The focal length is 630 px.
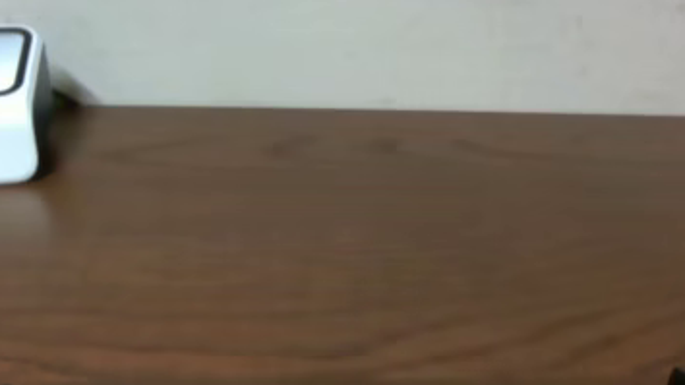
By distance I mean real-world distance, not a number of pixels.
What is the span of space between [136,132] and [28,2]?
0.149 m

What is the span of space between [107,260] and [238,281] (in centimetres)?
8.7

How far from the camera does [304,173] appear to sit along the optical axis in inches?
19.83

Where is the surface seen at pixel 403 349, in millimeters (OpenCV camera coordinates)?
(33, 85, 339)

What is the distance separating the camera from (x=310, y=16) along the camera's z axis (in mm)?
571

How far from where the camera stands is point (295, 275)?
390 mm

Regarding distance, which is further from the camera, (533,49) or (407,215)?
(533,49)

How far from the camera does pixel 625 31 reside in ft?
1.960

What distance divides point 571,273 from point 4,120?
403 mm

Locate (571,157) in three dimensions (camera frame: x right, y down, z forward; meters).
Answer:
(0.200, -0.030, 0.552)

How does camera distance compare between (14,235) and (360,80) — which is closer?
(14,235)

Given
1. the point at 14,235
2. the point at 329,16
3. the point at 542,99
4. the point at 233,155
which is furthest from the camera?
the point at 542,99

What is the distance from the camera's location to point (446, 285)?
38.8 cm

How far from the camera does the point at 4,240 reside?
405 mm

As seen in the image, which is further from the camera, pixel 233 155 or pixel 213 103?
pixel 213 103

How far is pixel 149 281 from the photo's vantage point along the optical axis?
0.377 m

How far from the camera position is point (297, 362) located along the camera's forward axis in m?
0.326

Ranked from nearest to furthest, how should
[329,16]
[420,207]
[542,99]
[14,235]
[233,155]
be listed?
1. [14,235]
2. [420,207]
3. [233,155]
4. [329,16]
5. [542,99]

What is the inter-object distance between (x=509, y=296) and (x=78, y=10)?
0.441m

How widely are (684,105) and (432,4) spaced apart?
28.4 centimetres

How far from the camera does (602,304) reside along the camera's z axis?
0.381 metres

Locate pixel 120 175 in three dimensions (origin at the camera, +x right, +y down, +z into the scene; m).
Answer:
(-0.173, -0.014, 0.486)

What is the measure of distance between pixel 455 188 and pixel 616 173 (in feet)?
0.480
